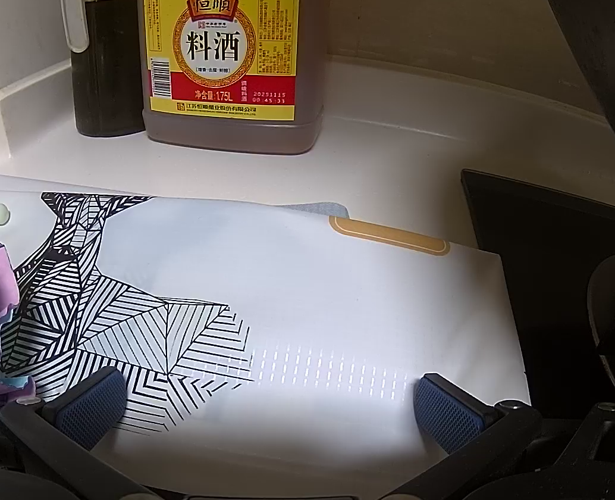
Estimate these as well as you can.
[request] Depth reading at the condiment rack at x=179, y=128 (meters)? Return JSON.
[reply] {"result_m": null}
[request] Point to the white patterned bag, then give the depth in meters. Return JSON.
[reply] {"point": [276, 290], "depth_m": 0.171}
